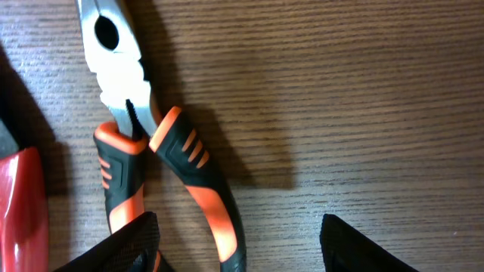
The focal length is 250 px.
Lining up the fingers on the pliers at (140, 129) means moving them 0.038 metres to the left and 0.034 metres up.
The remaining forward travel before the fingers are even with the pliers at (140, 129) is 0.014 metres.
